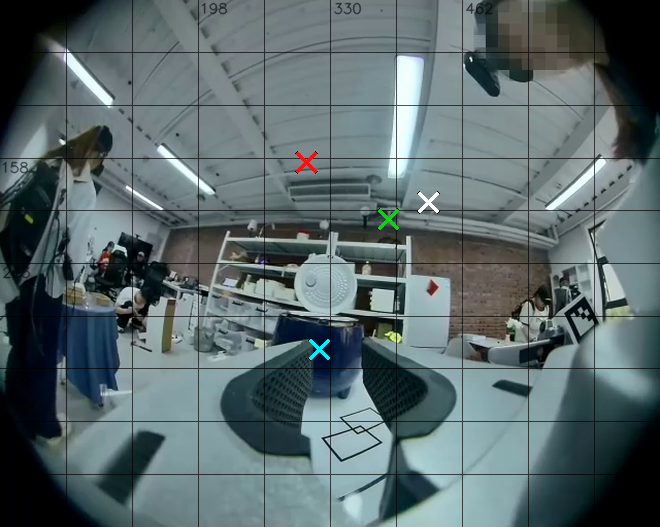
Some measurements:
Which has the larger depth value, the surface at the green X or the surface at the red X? Seen from the camera, of the surface at the green X and the surface at the red X the further one is the surface at the green X.
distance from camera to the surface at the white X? Looking through the camera, the surface at the white X is about 2.23 meters away.
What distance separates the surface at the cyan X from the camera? From the lens, the surface at the cyan X is about 0.33 meters away.
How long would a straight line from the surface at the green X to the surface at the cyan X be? The distance separating the surface at the green X and the surface at the cyan X is roughly 2.30 meters.
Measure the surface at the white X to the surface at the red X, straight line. The real-world distance between the surface at the white X and the surface at the red X is approximately 1.97 meters.
